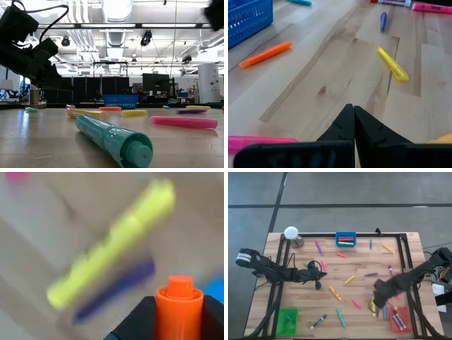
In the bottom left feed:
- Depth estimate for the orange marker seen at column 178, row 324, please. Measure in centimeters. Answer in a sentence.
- Looking through the camera, the orange marker seen at column 178, row 324 is about 9.0 cm away.
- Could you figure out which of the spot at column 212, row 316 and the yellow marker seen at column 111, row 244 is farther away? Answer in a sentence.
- As for the spot at column 212, row 316 and the yellow marker seen at column 111, row 244, the farther away is the yellow marker seen at column 111, row 244.
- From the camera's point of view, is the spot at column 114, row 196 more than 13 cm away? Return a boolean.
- true
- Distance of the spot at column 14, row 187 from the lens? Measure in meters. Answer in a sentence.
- The z-distance from the camera to the spot at column 14, row 187 is 0.221 m.
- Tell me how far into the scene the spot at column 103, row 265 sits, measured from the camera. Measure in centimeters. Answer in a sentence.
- From the lens, the spot at column 103, row 265 is about 21.3 cm away.
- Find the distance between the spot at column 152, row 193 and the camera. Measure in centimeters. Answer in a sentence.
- The spot at column 152, row 193 is at a depth of 18.5 cm.
